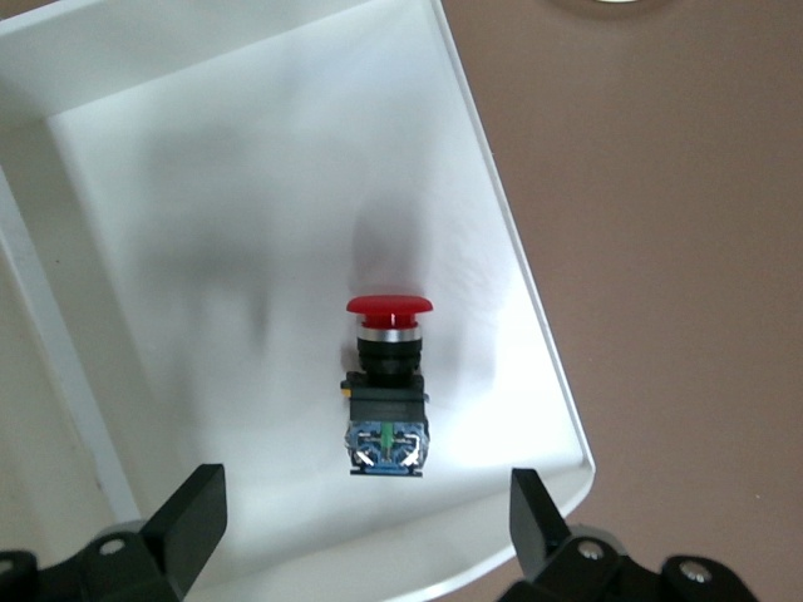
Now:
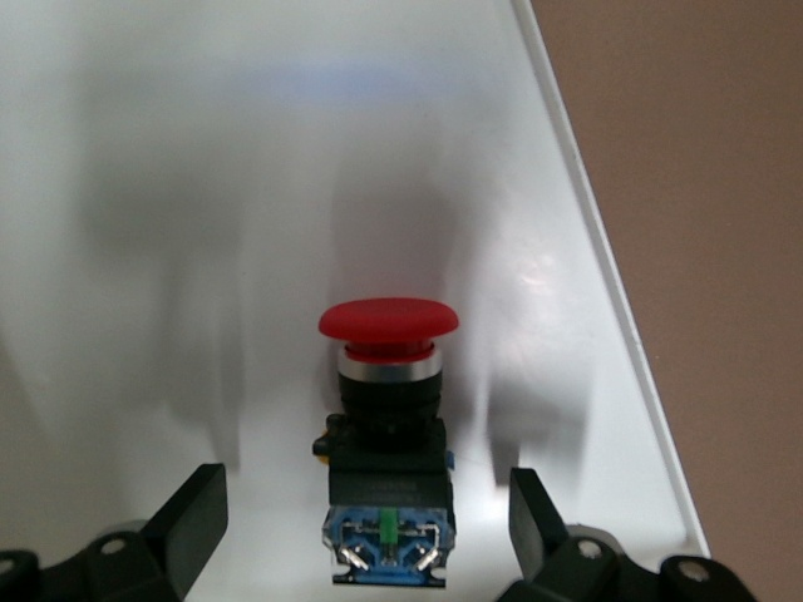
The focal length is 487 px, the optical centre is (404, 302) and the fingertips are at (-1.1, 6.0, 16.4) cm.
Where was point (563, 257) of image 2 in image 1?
[501, 272]
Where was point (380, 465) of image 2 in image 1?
[382, 394]
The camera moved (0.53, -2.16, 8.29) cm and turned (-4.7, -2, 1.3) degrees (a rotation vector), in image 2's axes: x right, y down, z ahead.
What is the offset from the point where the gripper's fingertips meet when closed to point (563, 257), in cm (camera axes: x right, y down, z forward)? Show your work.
In image 1: (501, 272)
Lens distortion: small
Corrected for the turn = (501, 272) rotated by (4.7, 2, -1.3) degrees = (519, 229)
Parallax in x = 519 - 563 = -44 px
Pixels from centre = 519 - 404 = 115 px
Depth = (focal length · move right - pixels from centre · move ahead) / parallax = (487 · 0.53 - 115 · 8.29) / (-44) = (258.11 - 953.35) / (-44) = -695.24 / (-44) = 15.8 cm
Right of the camera = (x - centre x) · depth / focal length = (563 - 404) · 15.8 / 487 = 5.2 cm
Down from the camera = (y - centre y) · depth / focal length = (257 - 302) · 15.8 / 487 = -1.5 cm
From the fingertips = (right, down, depth) - fingertips = (5.2, -1.5, 15.8) - (-1.1, 6.0, 16.4) = (6.3, -7.5, -0.6) cm
Between the fingers? no
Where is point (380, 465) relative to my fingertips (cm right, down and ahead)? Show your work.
In image 1: (382, 394)
Lens distortion: small
Corrected for the turn = (382, 394) rotated by (4.7, 2, -1.3) degrees = (401, 353)
Parallax in y = 353 - 465 = -112 px
Pixels from centre = 353 - 302 = 51 px
Depth = (focal length · move down - pixels from centre · move ahead) / parallax = (487 · (-2.16) - 51 · 8.29) / (-112) = (-1051.92 - 422.79) / (-112) = -1474.71 / (-112) = 13.2 cm
Right of the camera = (x - centre x) · depth / focal length = (380 - 404) · 13.2 / 487 = -0.7 cm
Down from the camera = (y - centre y) · depth / focal length = (465 - 302) · 13.2 / 487 = 4.4 cm
From the fingertips = (right, down, depth) - fingertips = (-0.7, 4.4, 13.2) - (-1.1, 6.0, 16.4) = (0.4, -1.6, -3.2) cm
Between the fingers? no
